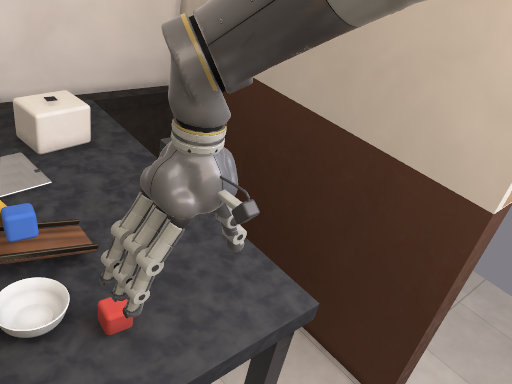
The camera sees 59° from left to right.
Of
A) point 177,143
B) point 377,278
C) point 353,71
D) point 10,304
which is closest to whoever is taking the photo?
point 177,143

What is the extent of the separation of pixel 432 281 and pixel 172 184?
3.557ft

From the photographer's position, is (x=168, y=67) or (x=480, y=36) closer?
(x=480, y=36)

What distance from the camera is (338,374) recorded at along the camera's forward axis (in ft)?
5.520

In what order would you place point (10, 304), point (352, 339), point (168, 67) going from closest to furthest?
point (10, 304), point (352, 339), point (168, 67)

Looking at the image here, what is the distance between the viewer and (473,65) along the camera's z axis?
1109 millimetres

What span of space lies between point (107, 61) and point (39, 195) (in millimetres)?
943

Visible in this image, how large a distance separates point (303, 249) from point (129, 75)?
1.048 metres

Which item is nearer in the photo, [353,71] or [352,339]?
[353,71]

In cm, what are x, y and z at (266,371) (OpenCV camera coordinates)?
(2.4, 40.8, 102.9)

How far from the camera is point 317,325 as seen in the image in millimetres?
1769

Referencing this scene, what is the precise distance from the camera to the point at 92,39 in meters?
1.763

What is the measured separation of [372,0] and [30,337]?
2.434 ft

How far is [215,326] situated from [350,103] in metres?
0.848

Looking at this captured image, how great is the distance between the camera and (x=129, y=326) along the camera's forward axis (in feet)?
2.643

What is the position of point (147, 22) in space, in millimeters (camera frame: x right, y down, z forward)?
(-450, -703, 1877)

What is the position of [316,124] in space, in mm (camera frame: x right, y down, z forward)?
(204, -228, 1528)

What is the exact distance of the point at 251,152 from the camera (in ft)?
5.961

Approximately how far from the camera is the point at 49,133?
1.212 metres

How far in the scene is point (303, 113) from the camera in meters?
1.560

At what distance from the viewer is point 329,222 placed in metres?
1.591

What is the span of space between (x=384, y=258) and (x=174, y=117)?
3.659 ft

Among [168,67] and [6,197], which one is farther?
[168,67]
